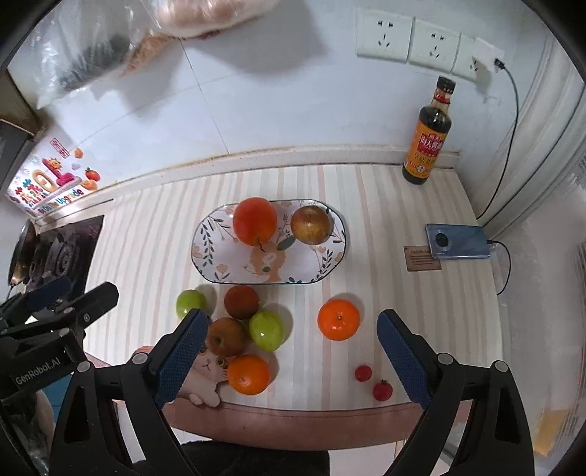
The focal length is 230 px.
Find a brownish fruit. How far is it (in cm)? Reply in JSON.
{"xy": [241, 300], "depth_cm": 32.1}
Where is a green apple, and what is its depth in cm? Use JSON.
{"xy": [265, 328], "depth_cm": 30.2}
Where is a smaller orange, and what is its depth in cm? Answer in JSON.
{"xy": [249, 374], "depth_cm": 27.5}
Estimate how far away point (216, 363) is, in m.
0.329
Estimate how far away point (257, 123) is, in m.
0.383
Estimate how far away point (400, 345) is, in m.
0.081
